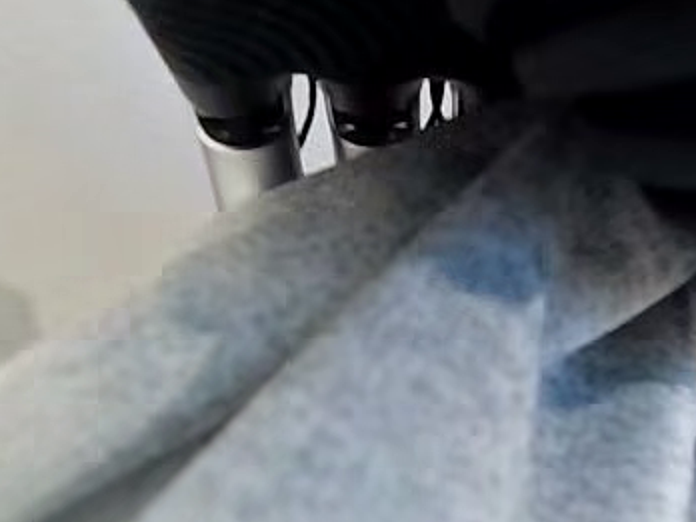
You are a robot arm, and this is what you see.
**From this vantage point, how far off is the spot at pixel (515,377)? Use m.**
Maybe 0.083 m.

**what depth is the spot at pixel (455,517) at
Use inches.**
3.0 in from the camera.

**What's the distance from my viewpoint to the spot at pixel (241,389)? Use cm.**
The camera is 8.3 cm from the spot at pixel (241,389).

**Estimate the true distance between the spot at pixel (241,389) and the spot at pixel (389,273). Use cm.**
About 2.5 cm, straight-line.

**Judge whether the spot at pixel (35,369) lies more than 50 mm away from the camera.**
Yes.

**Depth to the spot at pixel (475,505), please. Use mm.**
Depth: 76 mm.

